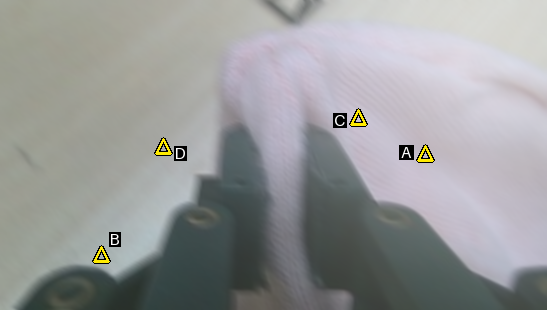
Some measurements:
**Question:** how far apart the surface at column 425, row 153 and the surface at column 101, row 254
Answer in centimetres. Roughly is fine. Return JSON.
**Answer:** {"value_cm": 15}

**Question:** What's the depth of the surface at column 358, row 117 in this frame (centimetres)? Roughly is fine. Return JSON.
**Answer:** {"value_cm": 15}

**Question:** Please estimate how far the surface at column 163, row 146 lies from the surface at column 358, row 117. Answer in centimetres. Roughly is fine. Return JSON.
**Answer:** {"value_cm": 9}

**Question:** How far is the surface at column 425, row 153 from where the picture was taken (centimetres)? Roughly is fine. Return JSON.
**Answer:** {"value_cm": 18}

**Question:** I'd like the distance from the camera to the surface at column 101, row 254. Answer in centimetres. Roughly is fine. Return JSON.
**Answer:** {"value_cm": 16}

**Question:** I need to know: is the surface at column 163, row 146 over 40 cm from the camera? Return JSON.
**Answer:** {"value": false}

